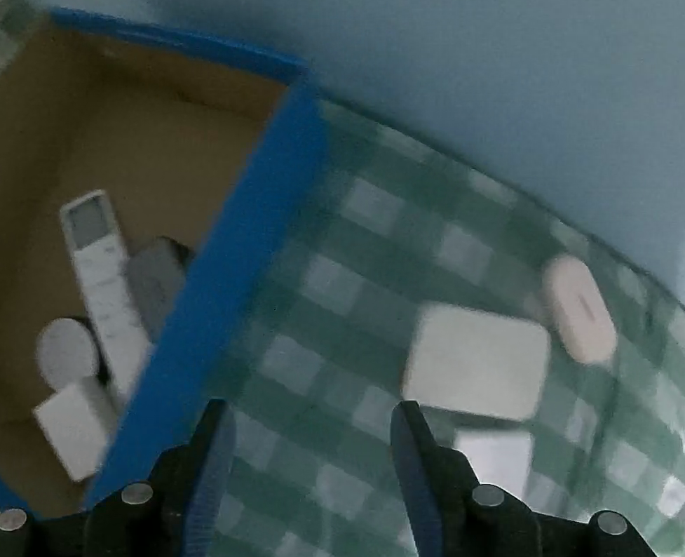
Relative to the camera, is the surface at column 42, row 302 farther off than the surface at column 681, row 215? -> yes
Relative to the camera, is the surface at column 265, row 289 farther off than the surface at column 552, row 135? -> yes
Relative to the camera, is the surface at column 225, row 230 farther off than the surface at column 64, row 384? -> no
Could you work out the distance between the surface at column 681, row 215 and the surface at column 42, row 302? -> 0.464 m
Need depth of the surface at column 343, row 6 from the camera. -> 0.213 m
